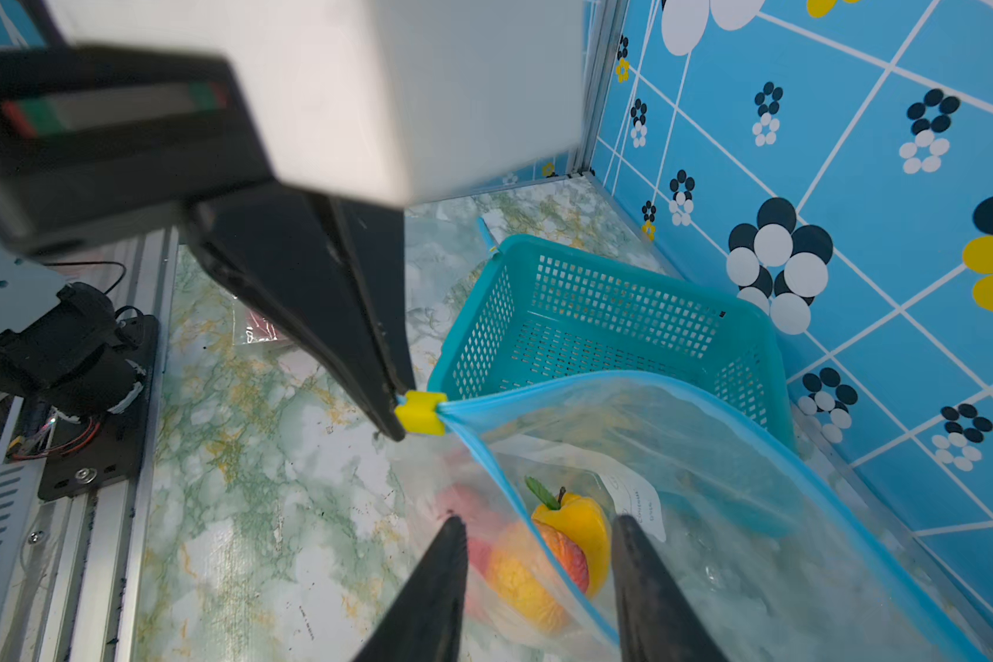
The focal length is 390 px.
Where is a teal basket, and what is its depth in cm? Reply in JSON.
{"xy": [563, 312], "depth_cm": 58.3}
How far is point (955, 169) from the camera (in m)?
0.349
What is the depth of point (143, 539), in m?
0.357
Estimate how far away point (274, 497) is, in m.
0.392
